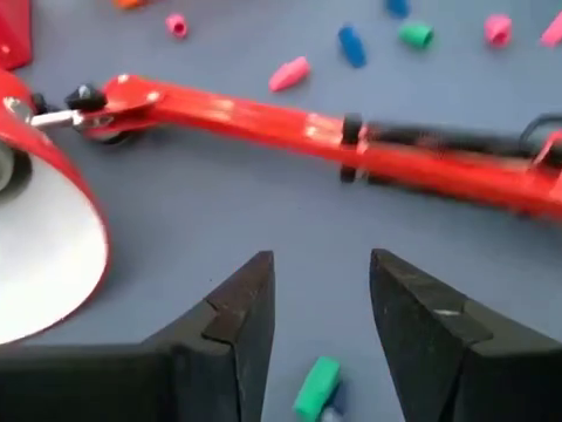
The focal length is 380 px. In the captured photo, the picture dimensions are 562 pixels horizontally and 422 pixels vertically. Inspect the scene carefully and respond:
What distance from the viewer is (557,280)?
158 millimetres

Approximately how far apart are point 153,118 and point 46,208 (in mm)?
68

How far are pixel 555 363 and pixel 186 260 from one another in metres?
0.164

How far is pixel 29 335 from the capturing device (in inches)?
6.99

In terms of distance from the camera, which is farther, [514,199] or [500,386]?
[514,199]

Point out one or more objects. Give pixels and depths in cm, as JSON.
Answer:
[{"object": "tabletop", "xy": [262, 201], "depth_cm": 19.4}, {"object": "short green crayon stub", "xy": [317, 387], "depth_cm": 14.4}]

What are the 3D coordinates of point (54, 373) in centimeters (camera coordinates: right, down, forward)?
(-2.1, 1.5, 3.6)

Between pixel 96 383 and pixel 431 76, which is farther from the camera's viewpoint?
pixel 431 76

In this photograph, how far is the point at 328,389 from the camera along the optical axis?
14.4 cm

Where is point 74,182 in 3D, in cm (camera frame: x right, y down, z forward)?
(-7.6, -1.1, 14.0)

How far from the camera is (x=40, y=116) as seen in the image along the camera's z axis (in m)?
0.195

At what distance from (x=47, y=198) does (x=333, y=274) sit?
14.0 centimetres

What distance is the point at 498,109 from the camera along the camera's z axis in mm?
200

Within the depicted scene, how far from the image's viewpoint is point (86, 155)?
0.738 feet

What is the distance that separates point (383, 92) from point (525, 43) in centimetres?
8.9

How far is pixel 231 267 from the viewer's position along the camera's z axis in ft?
0.593

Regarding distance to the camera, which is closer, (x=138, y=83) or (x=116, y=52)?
(x=138, y=83)

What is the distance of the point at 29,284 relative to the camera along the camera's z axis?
0.182 m
